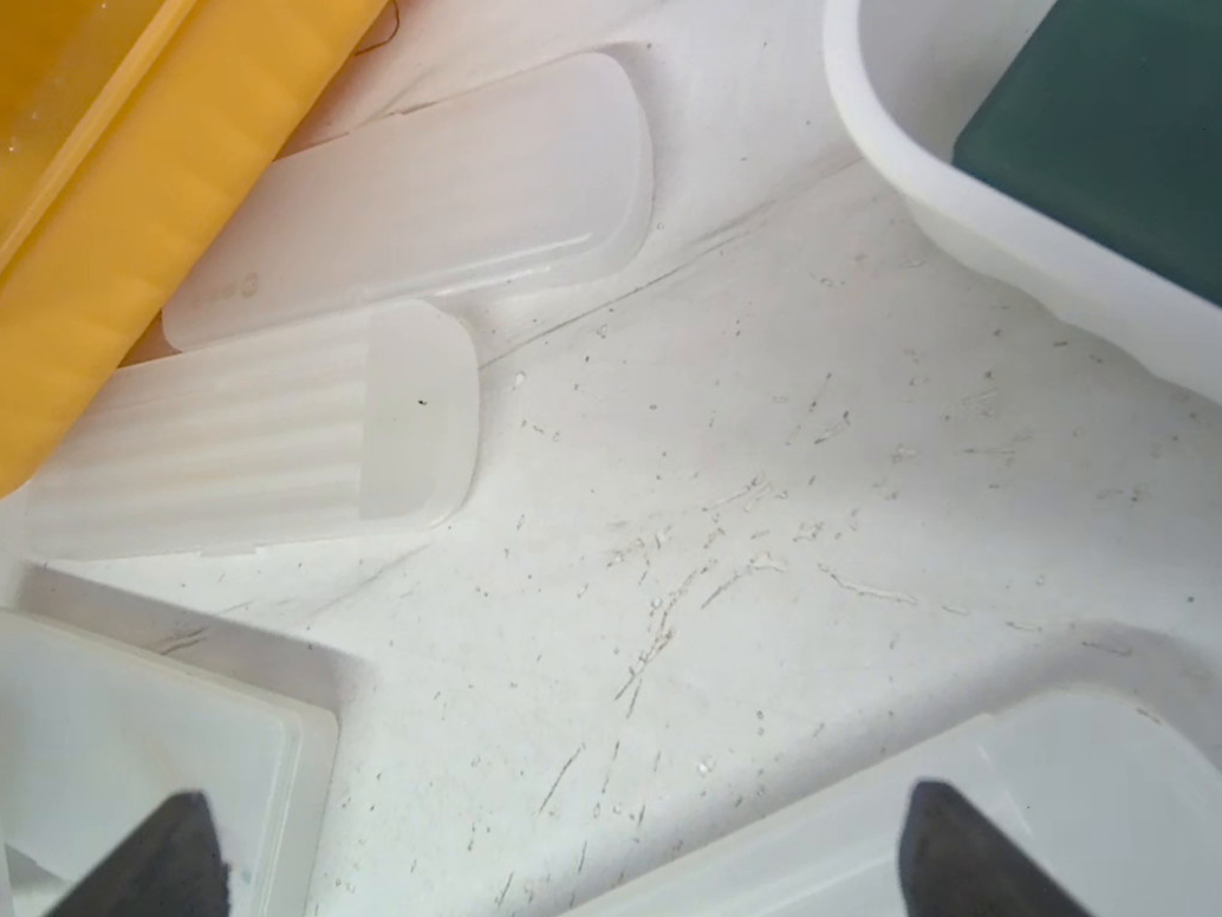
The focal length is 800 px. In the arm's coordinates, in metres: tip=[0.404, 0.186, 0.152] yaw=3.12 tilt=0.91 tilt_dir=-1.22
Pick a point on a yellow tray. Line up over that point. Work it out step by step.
Yellow tray: at (179, 52)
Where the gripper would land: (769, 768)
Offset right in the picture: about -0.171 m
Offset up in the picture: about 0.213 m
Picture right, in the arm's axes = (cos(yaw), sin(yaw)) = (cos(3.12), sin(3.12)) = (-1.000, 0.022)
Picture up, in the arm's axes = (-sin(yaw), cos(yaw)) = (-0.022, -1.000)
Move = offset right * picture right + offset up * picture up = -0.171 * (-1.000, 0.022) + 0.213 * (-0.022, -1.000) = (0.166, -0.217) m
Target = tip + move = (0.404, 0.186) + (0.166, -0.217) = (0.570, -0.031) m
Distance to move = sqrt(0.166^2 + (-0.217)^2) = 0.273 m
Lined up before moving (within 0.02 m)? 0.273 >= 0.02, so no
